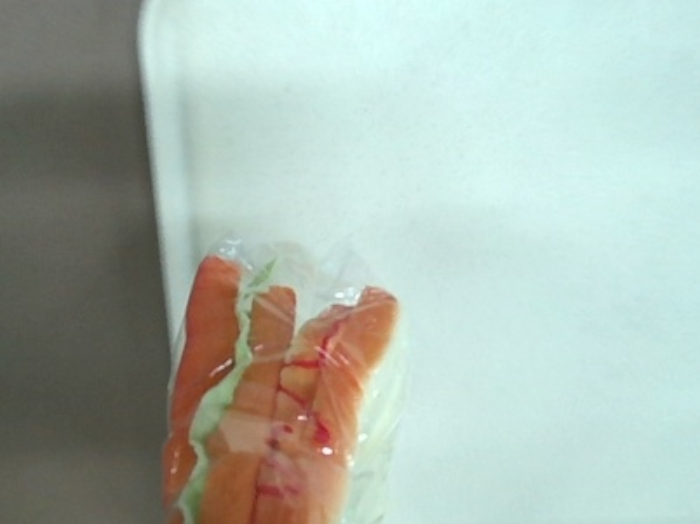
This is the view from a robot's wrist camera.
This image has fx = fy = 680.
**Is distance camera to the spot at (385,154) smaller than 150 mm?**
No

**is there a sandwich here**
Yes

